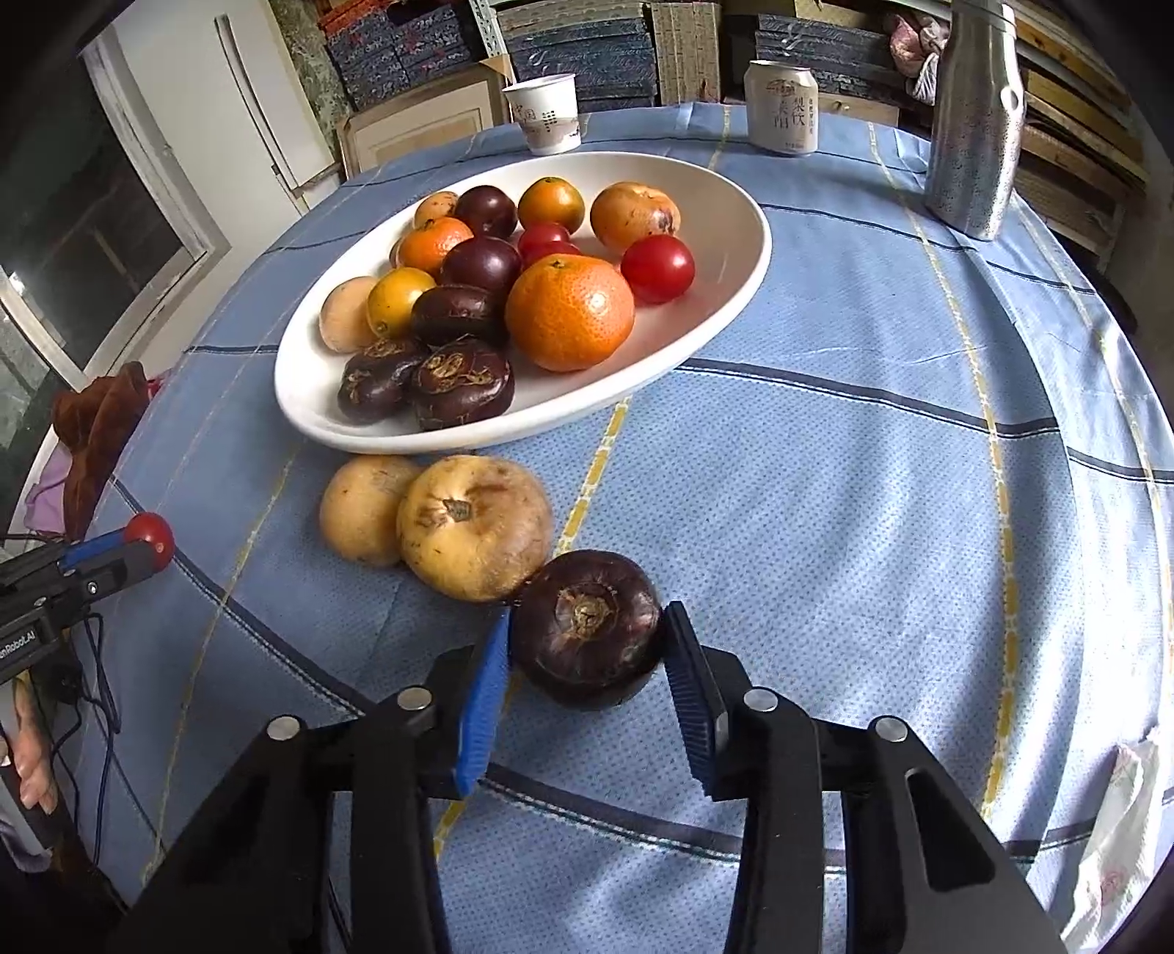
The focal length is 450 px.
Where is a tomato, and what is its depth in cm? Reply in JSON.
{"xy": [658, 266], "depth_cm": 16.4}
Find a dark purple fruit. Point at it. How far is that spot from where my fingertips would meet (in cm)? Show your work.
Where the fingertips would meet: at (594, 625), depth ≈ 12.9 cm
Dark purple fruit: at (585, 617), depth ≈ 11.2 cm
Forward = object depth − fingertip depth = 11.2 − 12.9 = -1.7 cm
Right of the fingertips ≈ -0.2 cm
Down from the fingertips ≈ -0.7 cm
Straight-line distance = √(forward² + right² + down²) = √((-1.7)² + (-0.2)² + (-0.7)²) = 1.8 cm
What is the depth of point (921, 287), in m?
0.177
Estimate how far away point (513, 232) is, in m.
0.236
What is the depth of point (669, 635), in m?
0.107
